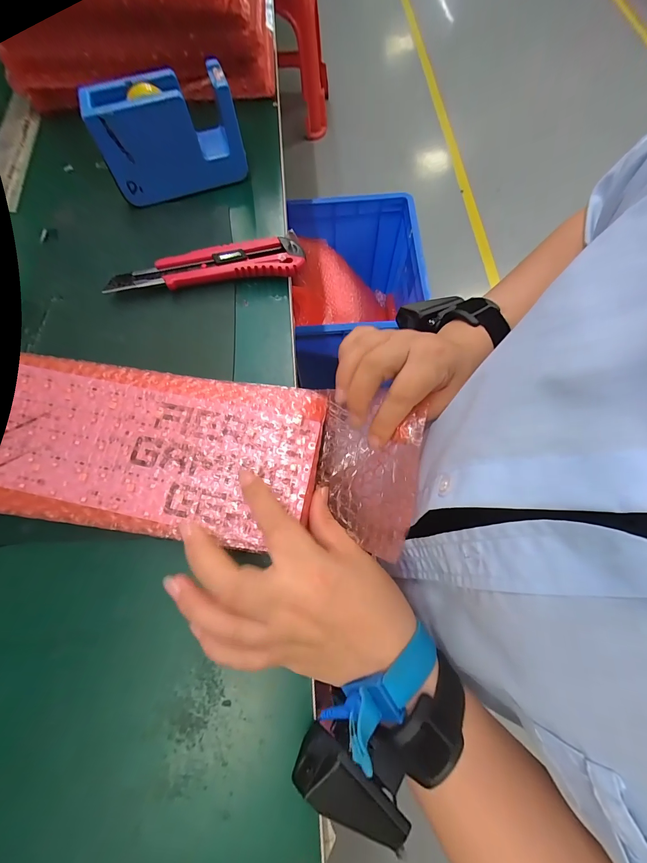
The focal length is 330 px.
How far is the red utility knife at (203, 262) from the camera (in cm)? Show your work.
Opposite edges: (102, 290), (304, 251)
True size across the line of sight ≈ 19.0 cm
Size in the image = √((304 − 102)² + (290 − 251)²) = 206 px
Depth = focal length × true size / size in the image = 330 × 19.0 / 206 = 30.4 cm
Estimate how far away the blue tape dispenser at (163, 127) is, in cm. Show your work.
Opposite edges: (91, 137), (234, 103)
True size across the line of sight ≈ 14.2 cm
Size in the image = √((234 − 91)² + (137 − 103)²) = 147 px
Depth = focal length × true size / size in the image = 330 × 14.2 / 147 = 31.9 cm
